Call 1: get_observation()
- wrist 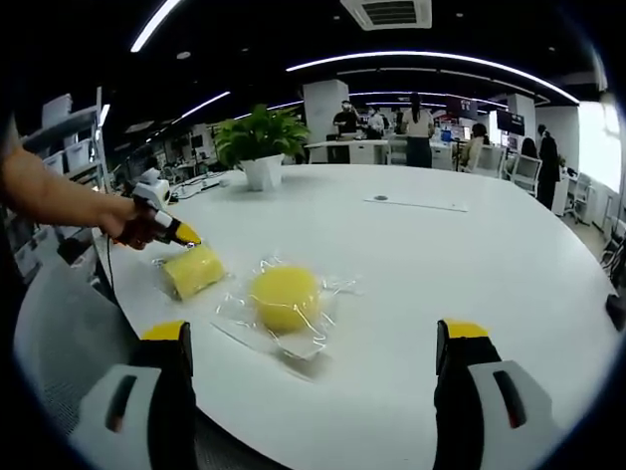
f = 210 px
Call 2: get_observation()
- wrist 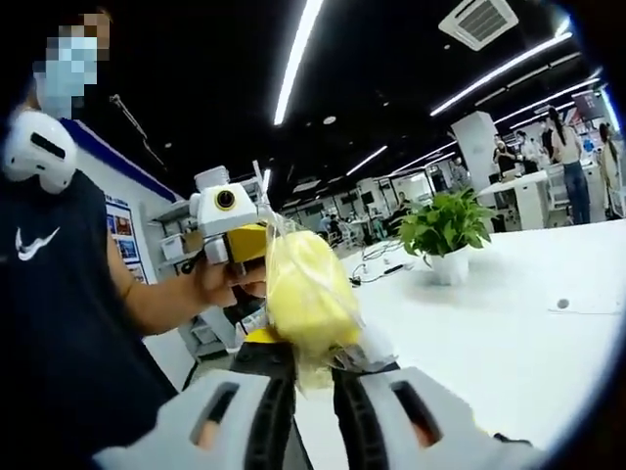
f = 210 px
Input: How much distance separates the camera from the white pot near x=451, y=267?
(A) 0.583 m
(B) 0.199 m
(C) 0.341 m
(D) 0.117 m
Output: A
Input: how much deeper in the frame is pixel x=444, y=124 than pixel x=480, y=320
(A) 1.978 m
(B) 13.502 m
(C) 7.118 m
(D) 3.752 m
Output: D
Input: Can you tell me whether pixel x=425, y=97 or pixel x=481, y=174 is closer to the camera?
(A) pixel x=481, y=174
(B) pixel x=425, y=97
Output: B
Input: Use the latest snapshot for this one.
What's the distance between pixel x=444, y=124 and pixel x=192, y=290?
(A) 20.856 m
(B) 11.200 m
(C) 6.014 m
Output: C
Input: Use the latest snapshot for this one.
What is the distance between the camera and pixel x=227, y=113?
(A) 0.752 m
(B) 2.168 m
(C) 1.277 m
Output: B
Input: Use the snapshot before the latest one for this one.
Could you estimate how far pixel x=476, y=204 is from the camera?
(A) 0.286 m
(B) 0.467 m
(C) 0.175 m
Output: B
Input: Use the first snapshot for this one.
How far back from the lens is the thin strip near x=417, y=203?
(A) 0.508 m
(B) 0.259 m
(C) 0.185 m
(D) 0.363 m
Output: A
